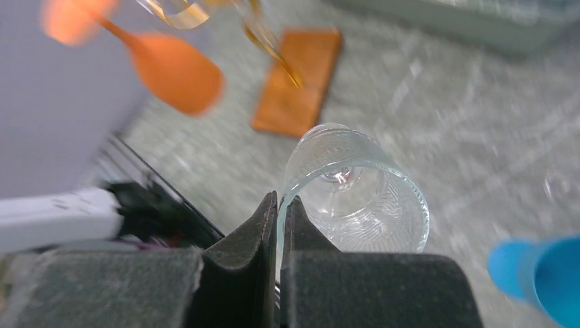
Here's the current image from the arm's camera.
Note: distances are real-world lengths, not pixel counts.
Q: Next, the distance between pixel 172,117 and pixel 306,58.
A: 12.9 inches
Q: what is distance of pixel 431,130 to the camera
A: 18.0 inches
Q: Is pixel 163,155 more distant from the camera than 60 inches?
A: No
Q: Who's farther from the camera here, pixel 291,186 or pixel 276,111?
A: Pixel 276,111
